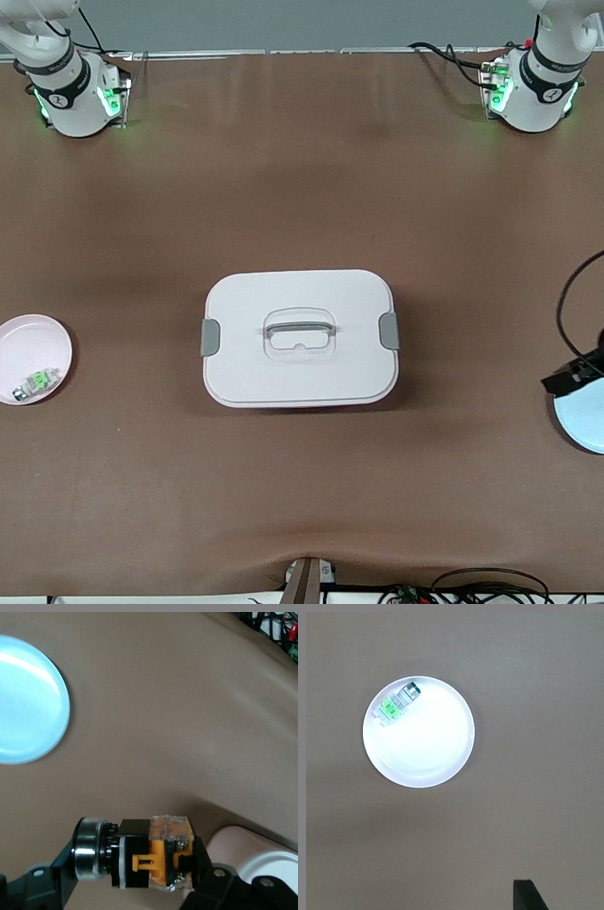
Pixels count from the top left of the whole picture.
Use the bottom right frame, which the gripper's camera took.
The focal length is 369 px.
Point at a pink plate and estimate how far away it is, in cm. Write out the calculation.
Position in the image: (443, 753)
Opposite edges: (379, 692), (458, 771)
Size in pixels = sqrt((458 - 379)**2 + (771 - 692)**2) = 112 px
Physical size ~ 18.5 cm
Depth = focal length * physical size / size in pixels = 369 * 18.5 / 112 = 61.0 cm
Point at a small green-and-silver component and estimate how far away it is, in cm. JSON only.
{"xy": [395, 702], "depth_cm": 59.1}
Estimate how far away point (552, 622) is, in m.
0.600
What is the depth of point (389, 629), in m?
0.605
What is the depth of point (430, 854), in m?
0.649
